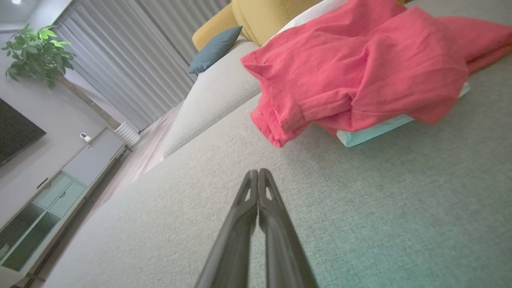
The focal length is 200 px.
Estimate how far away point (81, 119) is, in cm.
286.1
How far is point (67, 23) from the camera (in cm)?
292.3
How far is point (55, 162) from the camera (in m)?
2.274
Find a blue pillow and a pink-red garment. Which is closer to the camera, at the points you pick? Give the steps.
Blue pillow: pixel (216, 49), depth ≈ 156.5 cm
Pink-red garment: pixel (367, 66), depth ≈ 13.7 cm
Depths: 13.7 < 156.5
Closer to the camera: pink-red garment
